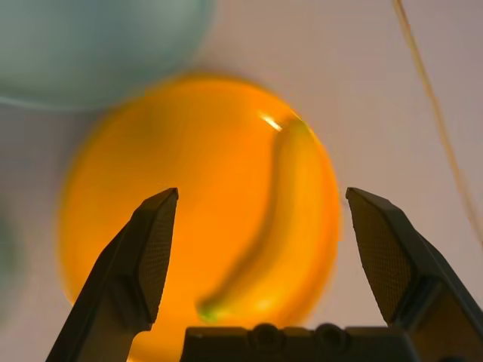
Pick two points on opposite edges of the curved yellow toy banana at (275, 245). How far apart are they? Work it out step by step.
Actual span ≈ 14.4 cm
Opposite edges: (245, 314), (319, 149)
Apparent span = √((319 - 245)² + (314 - 149)²) = 181 px
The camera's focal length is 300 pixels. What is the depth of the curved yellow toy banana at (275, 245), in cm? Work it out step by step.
Depth = focal length × actual span / apparent span = 300 × 14.4 / 181 = 23.9 cm
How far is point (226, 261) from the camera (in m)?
0.223
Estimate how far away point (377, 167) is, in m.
0.290
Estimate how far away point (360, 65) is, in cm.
27.4
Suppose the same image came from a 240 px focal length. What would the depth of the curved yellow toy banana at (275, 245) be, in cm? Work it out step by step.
Depth = focal length × actual span / apparent span = 240 × 14.4 / 181 = 19.1 cm
